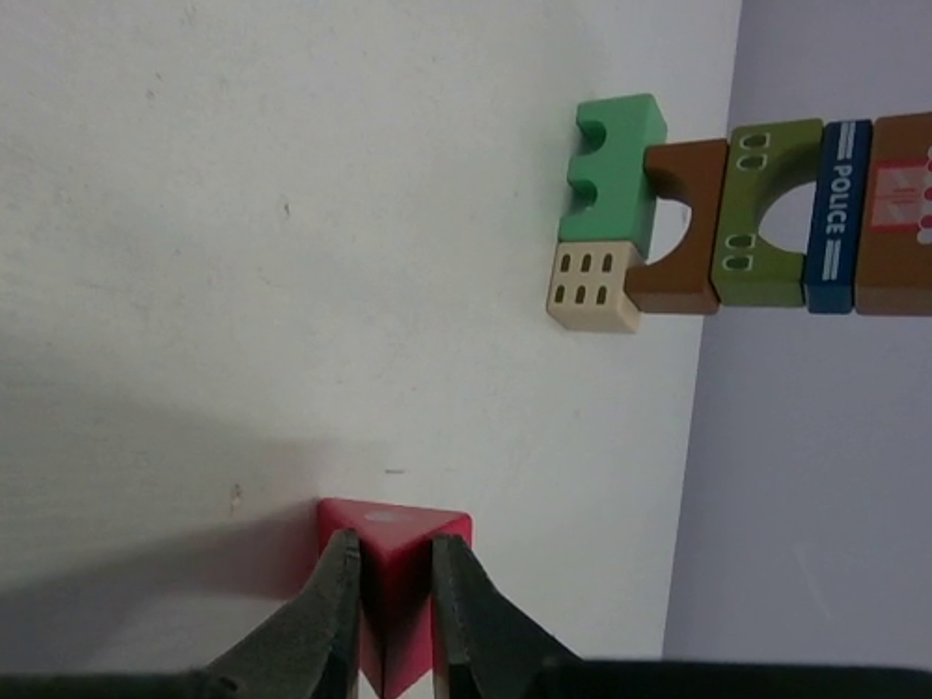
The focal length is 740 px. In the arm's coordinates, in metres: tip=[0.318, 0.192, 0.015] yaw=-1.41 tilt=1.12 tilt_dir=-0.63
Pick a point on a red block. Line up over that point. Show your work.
Red block: pixel (396, 534)
Where the gripper would land: (282, 505)
Offset right in the image ~ -0.007 m, after correcting for the viewing angle (in raw pixels, the point is right of the landing spot)
Offset up in the image ~ 0.002 m
Image right, in the arm's axes = (cos(yaw), sin(yaw)) = (cos(-1.41), sin(-1.41)) = (0.160, -0.987)
Image up, in the arm's axes = (-sin(yaw), cos(yaw)) = (0.987, 0.160)
Move = offset right * image right + offset up * image up = -0.007 * (0.160, -0.987) + 0.002 * (0.987, 0.160) = (0.001, 0.007) m
Goal = tip + move = (0.318, 0.192) + (0.001, 0.007) = (0.319, 0.199) m
Length of the move = sqrt(0.001**2 + 0.007**2) = 0.007 m
Lined up before moving (within 0.02 m)? 0.007 < 0.02, so yes
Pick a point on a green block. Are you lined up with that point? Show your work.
Green block: pixel (619, 127)
Where the gripper would land: (282, 505)
Offset right in the image ~ 0.165 m
Offset up in the image ~ 0.111 m
Image right, in the arm's axes = (cos(yaw), sin(yaw)) = (cos(-1.41), sin(-1.41)) = (0.160, -0.987)
Image up, in the arm's axes = (-sin(yaw), cos(yaw)) = (0.987, 0.160)
Move = offset right * image right + offset up * image up = 0.165 * (0.160, -0.987) + 0.111 * (0.987, 0.160) = (0.136, -0.145) m
Goal = tip + move = (0.318, 0.192) + (0.136, -0.145) = (0.454, 0.047) m
Length of the move = sqrt(0.136**2 + (-0.145)**2) = 0.199 m
Lined up (within 0.02 m)? 0.199 >= 0.02, so no
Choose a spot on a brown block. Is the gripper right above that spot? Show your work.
Brown block: pixel (925, 159)
Where the gripper would land: (282, 505)
Offset right in the image ~ 0.171 m
Offset up in the image ~ 0.091 m
Image right, in the arm's axes = (cos(yaw), sin(yaw)) = (cos(-1.41), sin(-1.41)) = (0.160, -0.987)
Image up, in the arm's axes = (-sin(yaw), cos(yaw)) = (0.987, 0.160)
Move = offset right * image right + offset up * image up = 0.171 * (0.160, -0.987) + 0.091 * (0.987, 0.160) = (0.117, -0.154) m
Goal = tip + move = (0.318, 0.192) + (0.117, -0.154) = (0.435, 0.038) m
Length of the move = sqrt(0.117**2 + (-0.154)**2) = 0.193 m
Lined up (within 0.02 m)? 0.193 >= 0.02, so no
